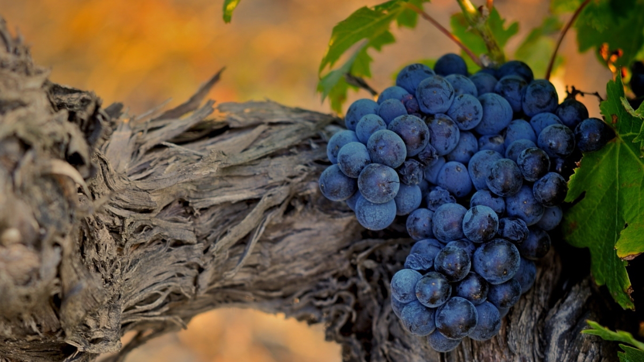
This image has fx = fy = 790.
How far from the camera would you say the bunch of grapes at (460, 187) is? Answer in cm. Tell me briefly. Maybe 32.4 centimeters.
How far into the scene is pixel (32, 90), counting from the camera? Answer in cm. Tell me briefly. Looks like 26.5 centimeters.
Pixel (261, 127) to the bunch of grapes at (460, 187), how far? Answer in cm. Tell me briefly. Close to 9.3 centimeters.
